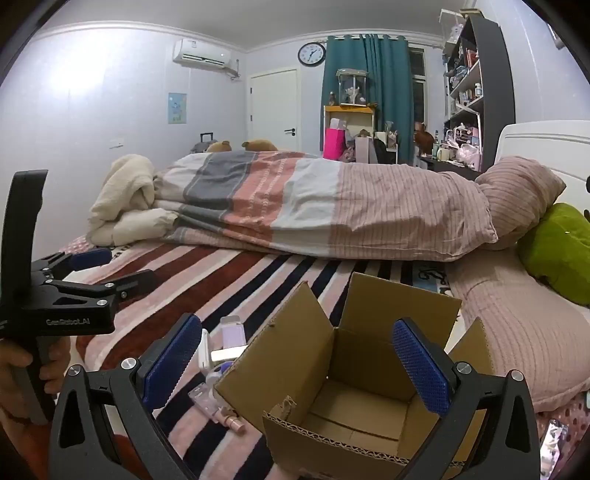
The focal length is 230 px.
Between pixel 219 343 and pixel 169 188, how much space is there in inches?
24.95

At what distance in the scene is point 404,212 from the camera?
19.30 inches

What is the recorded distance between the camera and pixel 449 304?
19.5 centimetres

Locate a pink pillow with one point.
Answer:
[523, 332]

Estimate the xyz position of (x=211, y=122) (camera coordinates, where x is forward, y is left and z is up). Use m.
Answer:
(2.545, 1.107, 1.739)

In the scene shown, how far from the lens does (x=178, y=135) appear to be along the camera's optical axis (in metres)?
2.182

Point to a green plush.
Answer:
(560, 251)

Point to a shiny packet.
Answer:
(553,439)

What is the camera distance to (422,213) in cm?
46.9

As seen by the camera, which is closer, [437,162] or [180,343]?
[180,343]

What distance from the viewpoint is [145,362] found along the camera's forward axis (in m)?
0.066

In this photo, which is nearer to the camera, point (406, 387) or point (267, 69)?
point (406, 387)

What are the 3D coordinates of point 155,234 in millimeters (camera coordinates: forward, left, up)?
(668, 471, 60)

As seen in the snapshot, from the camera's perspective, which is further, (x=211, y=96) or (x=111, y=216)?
(x=211, y=96)

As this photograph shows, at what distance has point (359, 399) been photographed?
0.255 meters

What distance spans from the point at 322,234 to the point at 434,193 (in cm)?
30.9

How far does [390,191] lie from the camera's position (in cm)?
54.5

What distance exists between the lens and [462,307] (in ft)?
1.282

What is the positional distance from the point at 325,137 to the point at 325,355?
111.91 inches

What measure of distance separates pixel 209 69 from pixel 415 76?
2692mm
